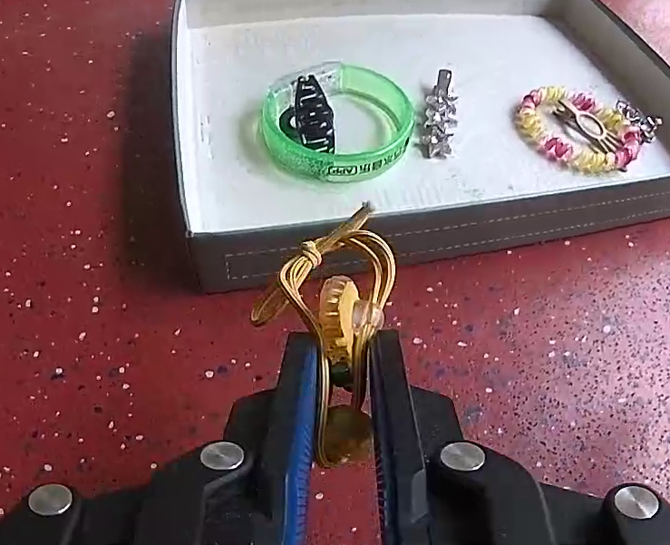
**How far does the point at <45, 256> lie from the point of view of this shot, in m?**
0.223 meters

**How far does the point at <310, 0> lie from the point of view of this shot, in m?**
0.335 meters

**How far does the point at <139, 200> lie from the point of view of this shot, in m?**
0.245 meters

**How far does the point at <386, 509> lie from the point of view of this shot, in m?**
0.079 meters

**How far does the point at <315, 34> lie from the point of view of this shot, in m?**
0.332 meters

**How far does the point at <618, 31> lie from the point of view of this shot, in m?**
0.325 meters

